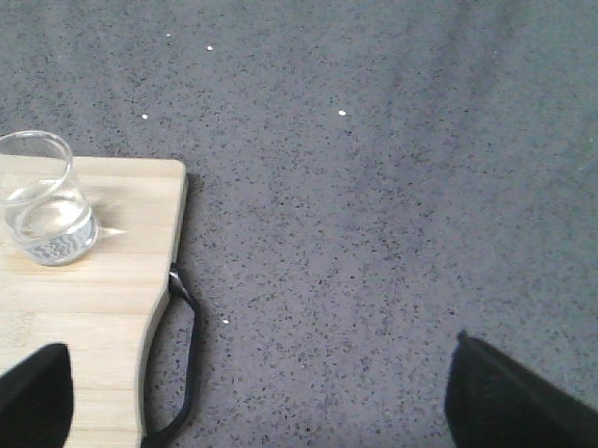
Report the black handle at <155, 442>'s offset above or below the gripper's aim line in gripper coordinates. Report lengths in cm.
10.1 down
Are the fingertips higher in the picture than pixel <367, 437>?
yes
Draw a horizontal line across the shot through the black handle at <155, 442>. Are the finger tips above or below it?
above
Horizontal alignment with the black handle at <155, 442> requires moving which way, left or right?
left
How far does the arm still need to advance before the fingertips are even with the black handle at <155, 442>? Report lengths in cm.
9.1
